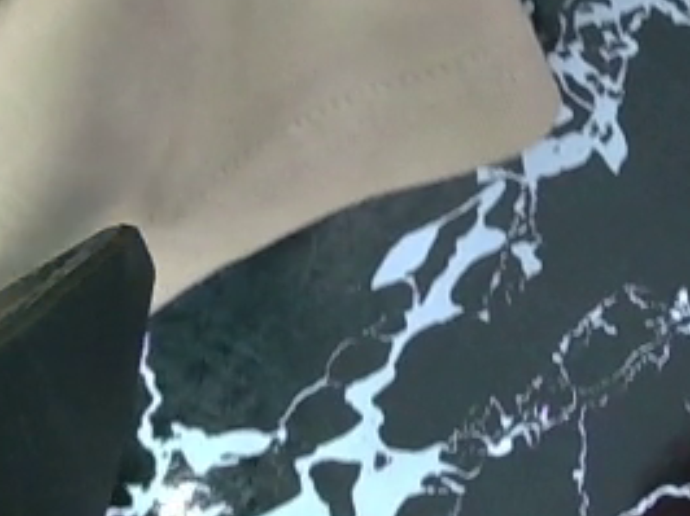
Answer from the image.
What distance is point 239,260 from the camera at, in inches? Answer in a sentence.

Measured from the camera, point 239,260 is 7.2 in away.

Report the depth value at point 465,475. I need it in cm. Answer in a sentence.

Point 465,475 sits 21.6 cm from the camera.

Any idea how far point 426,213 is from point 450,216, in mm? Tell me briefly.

Straight-line distance, point 426,213 to point 450,216: 4 mm.

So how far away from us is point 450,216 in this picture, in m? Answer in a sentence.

From where the picture was taken, point 450,216 is about 0.184 m away.

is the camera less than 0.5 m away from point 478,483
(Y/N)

Y

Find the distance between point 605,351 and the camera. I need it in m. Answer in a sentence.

Relative to the camera, point 605,351 sits at a depth of 0.204 m.

